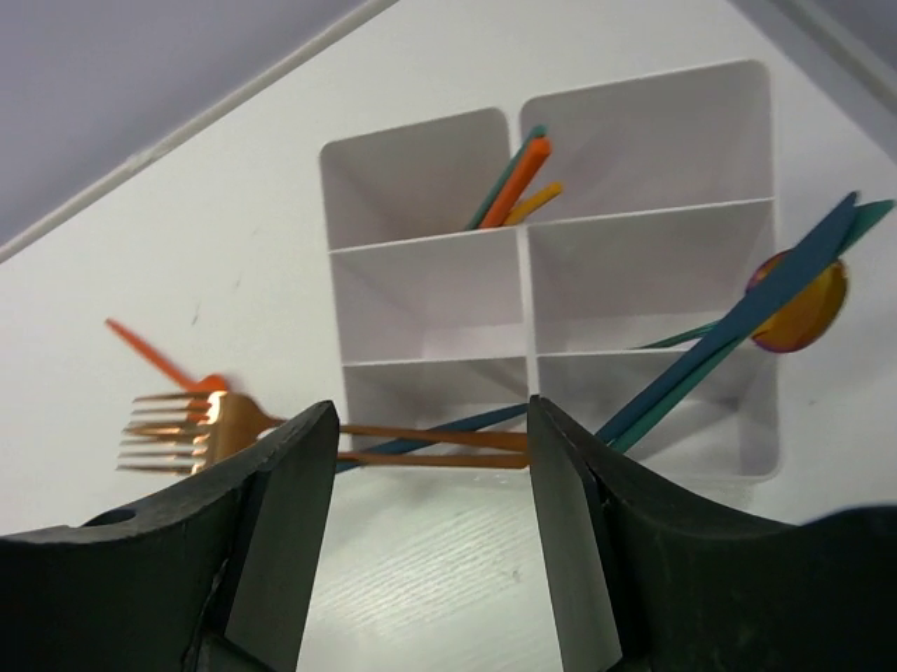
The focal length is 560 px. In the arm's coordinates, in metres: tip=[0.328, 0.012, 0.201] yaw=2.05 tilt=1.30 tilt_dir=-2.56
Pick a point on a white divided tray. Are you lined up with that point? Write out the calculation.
White divided tray: at (463, 322)
Going straight down, the gripper lands at: (558, 494)
Error right in the image ≈ -0.046 m
Error up in the image ≈ 0.103 m
Image right, in the arm's axes = (cos(yaw), sin(yaw)) = (cos(2.05), sin(2.05)) = (-0.461, 0.887)
Image up, in the arm's axes = (-sin(yaw), cos(yaw)) = (-0.887, -0.461)
Move = error right × image right + error up × image up = -0.046 × (-0.461, 0.887) + 0.103 × (-0.887, -0.461) = (-0.070, -0.088) m
New position = tip + move = (0.328, 0.012) + (-0.070, -0.088) = (0.258, -0.076) m
Distance to move = √((-0.070)² + (-0.088)²) = 0.112 m
Lined up (within 0.02 m)? 0.112 ≥ 0.02, so no
